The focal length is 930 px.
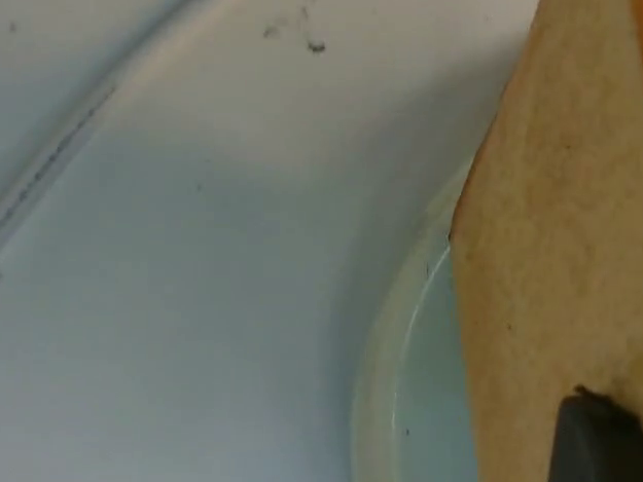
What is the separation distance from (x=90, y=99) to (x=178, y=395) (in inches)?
3.25

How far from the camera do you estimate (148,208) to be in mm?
247

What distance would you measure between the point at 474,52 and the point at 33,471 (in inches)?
6.42

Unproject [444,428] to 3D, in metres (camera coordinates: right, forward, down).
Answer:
(0.032, 0.245, 0.049)

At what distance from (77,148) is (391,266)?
0.09 metres

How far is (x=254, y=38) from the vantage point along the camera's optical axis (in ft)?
0.81

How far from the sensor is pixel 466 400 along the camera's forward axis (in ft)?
0.78

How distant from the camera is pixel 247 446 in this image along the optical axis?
250 mm

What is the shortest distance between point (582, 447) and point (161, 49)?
0.571ft

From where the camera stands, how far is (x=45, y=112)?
24.5cm

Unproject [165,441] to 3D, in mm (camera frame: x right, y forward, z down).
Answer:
(-42, 249, 54)

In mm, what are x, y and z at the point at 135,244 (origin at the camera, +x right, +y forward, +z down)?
(-50, 248, 1)

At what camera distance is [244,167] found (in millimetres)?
248

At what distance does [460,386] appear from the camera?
244mm

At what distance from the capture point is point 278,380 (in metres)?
0.25

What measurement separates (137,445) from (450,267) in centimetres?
9.6

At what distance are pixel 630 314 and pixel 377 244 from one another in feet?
0.49

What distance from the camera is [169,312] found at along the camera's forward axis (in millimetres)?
248
